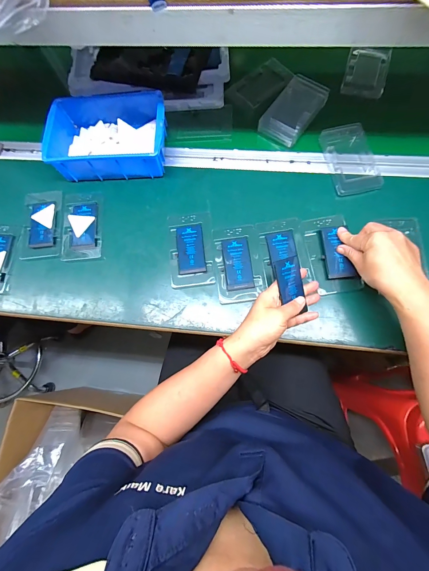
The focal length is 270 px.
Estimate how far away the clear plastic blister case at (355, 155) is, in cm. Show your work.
Edges: (339, 126), (362, 194)
Real size ≈ 12.7 cm
Size in pixels = √((362 − 339)² + (194 − 126)²) = 72 px
Depth = focal length × real size / size in pixels = 270 × 12.7 / 72 = 47.6 cm
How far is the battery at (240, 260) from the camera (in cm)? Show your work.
Edges: (234, 238), (240, 290)
Real size ≈ 8.5 cm
Size in pixels = √((240 − 234)² + (290 − 238)²) = 52 px
Depth = focal length × real size / size in pixels = 270 × 8.5 / 52 = 44.1 cm
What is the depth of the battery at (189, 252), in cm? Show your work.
Edges: (187, 225), (192, 274)
Real size ≈ 8.3 cm
Size in pixels = √((192 − 187)² + (274 − 225)²) = 49 px
Depth = focal length × real size / size in pixels = 270 × 8.3 / 49 = 45.7 cm
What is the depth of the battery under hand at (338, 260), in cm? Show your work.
Edges: (335, 227), (342, 278)
Real size ≈ 8.2 cm
Size in pixels = √((342 − 335)² + (278 − 227)²) = 51 px
Depth = focal length × real size / size in pixels = 270 × 8.2 / 51 = 43.4 cm
